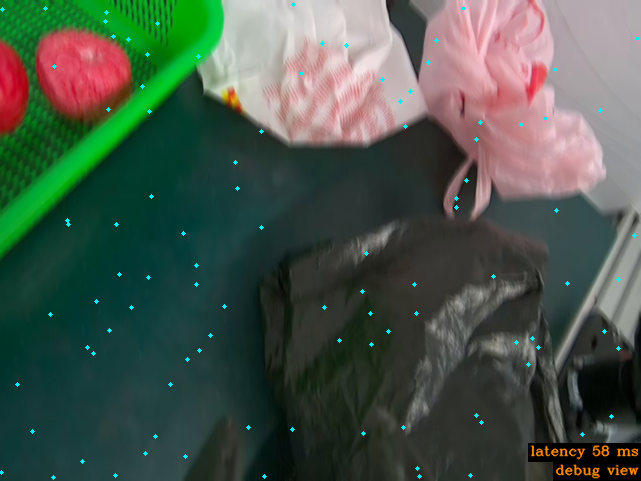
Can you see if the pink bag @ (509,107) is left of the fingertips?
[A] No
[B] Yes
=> A
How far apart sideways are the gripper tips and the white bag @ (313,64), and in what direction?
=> right: 4 mm
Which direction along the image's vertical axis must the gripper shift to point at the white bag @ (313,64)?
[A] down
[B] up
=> B
